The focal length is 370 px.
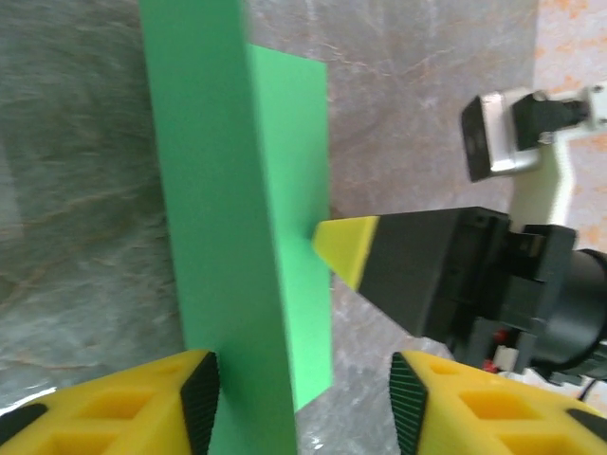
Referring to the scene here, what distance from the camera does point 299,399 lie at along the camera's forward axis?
21.0cm

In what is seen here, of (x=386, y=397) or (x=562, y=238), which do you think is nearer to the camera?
(x=562, y=238)

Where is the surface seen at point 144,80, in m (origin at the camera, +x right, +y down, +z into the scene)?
(-0.054, -0.052, 0.130)

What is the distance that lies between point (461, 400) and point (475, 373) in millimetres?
10

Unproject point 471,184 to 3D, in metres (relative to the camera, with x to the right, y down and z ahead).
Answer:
(0.180, -0.046, 0.387)

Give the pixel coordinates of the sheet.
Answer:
[229, 190]

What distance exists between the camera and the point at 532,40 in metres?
0.511

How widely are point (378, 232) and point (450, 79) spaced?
0.225m

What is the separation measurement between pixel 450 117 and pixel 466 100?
0.138 feet

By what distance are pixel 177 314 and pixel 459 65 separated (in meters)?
0.321

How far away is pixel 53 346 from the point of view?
0.117 meters

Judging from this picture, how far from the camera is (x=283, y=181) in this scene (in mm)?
181

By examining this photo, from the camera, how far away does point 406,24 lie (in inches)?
10.13

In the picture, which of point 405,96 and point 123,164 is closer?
point 123,164

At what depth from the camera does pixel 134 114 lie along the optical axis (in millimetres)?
129

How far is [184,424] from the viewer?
0.071 metres

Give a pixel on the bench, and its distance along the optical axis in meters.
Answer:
[77, 190], 0.118 meters

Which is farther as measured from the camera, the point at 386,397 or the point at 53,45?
the point at 386,397

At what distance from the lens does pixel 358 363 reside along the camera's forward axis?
0.256 m
